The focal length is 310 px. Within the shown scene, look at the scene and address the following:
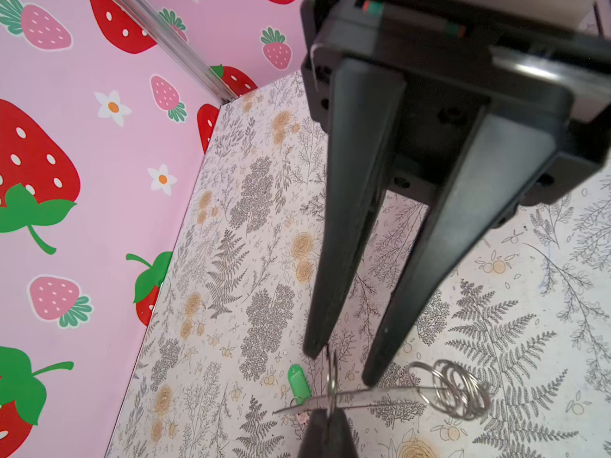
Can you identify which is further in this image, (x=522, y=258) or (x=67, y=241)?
(x=67, y=241)

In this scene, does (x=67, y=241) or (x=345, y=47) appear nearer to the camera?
(x=345, y=47)

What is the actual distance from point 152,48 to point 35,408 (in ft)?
2.220

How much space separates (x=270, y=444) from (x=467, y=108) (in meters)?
0.405

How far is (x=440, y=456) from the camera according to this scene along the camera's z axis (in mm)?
265

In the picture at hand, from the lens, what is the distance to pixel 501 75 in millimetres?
78

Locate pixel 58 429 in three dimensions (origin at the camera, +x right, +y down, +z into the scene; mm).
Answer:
(-402, 307, 523)

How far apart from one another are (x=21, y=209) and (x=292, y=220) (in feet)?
1.397

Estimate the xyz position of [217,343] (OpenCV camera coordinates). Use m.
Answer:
(-0.135, 0.169, 0.489)

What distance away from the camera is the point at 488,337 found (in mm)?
280

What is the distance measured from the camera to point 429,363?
30.2cm

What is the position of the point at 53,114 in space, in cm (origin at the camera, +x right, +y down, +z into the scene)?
(-42.6, -18.0, 57.6)

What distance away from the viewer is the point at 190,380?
490 mm

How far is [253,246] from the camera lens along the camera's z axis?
531 millimetres

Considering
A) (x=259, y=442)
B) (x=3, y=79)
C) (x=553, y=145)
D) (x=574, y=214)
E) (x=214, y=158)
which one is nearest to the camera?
(x=553, y=145)

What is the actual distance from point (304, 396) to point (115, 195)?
0.516 meters

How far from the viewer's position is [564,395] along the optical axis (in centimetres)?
23.3

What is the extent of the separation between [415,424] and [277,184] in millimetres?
403

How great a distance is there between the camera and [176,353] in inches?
21.10

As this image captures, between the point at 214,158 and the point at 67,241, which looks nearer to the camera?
the point at 67,241

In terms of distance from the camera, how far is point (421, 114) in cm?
9.6

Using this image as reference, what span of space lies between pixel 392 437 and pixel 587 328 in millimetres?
199

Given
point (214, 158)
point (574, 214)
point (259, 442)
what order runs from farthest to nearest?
point (214, 158), point (259, 442), point (574, 214)
